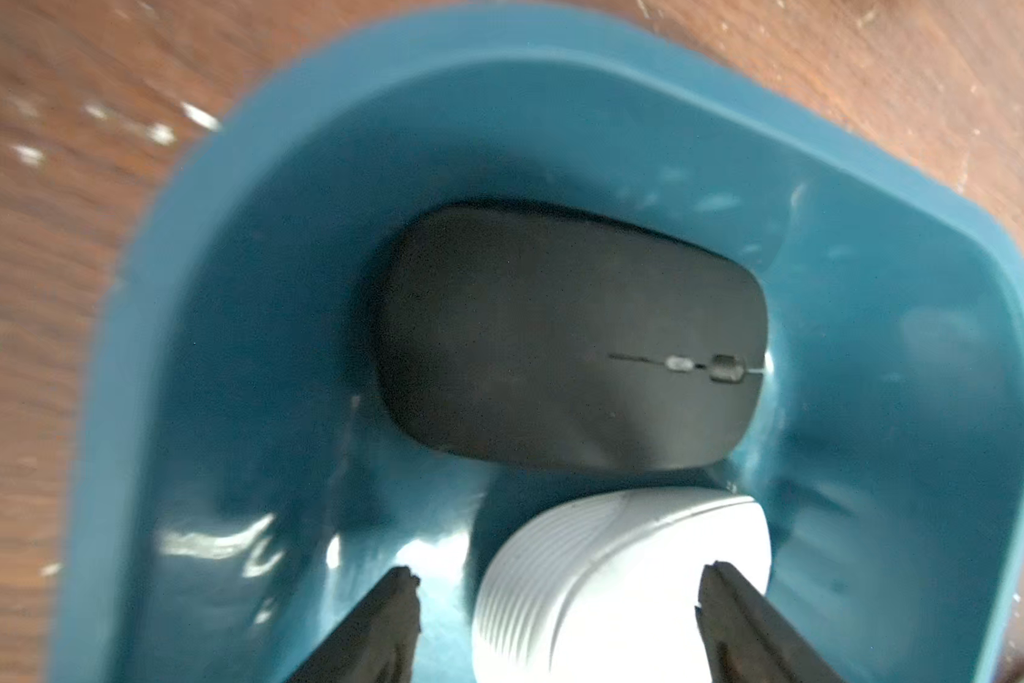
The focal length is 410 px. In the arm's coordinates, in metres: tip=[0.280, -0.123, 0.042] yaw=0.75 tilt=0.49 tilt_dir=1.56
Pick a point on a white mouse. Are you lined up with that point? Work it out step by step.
White mouse: pixel (600, 601)
Where the gripper would land: (550, 585)
Gap right in the image ≈ 0.011 m
Gap up in the image ≈ -0.003 m
Image right, in the arm's axes = (cos(yaw), sin(yaw)) = (cos(0.75), sin(0.75)) = (0.732, 0.682)
Image up, in the arm's axes = (-sin(yaw), cos(yaw)) = (-0.682, 0.732)
Move = gap right * image right + gap up * image up = 0.011 * (0.732, 0.682) + (-0.003) * (-0.682, 0.732) = (0.010, 0.005) m
Goal = tip + move = (0.280, -0.123) + (0.010, 0.005) = (0.290, -0.118) m
Distance to move = sqrt(0.010^2 + 0.005^2) = 0.011 m
Lined up (within 0.02 m)? 0.011 < 0.02, so yes
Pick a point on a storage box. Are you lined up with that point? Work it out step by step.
Storage box: pixel (912, 345)
Where the gripper would land: (550, 585)
Gap right in the image ≈ 0.086 m
Gap up in the image ≈ 0.050 m
Image right, in the arm's axes = (cos(yaw), sin(yaw)) = (cos(0.75), sin(0.75)) = (0.732, 0.682)
Image up, in the arm's axes = (-sin(yaw), cos(yaw)) = (-0.682, 0.732)
Move = gap right * image right + gap up * image up = 0.086 * (0.732, 0.682) + 0.050 * (-0.682, 0.732) = (0.029, 0.095) m
Goal = tip + move = (0.280, -0.123) + (0.029, 0.095) = (0.309, -0.028) m
Distance to move = sqrt(0.029^2 + 0.095^2) = 0.099 m
Lined up (within 0.02 m)? 0.099 >= 0.02, so no
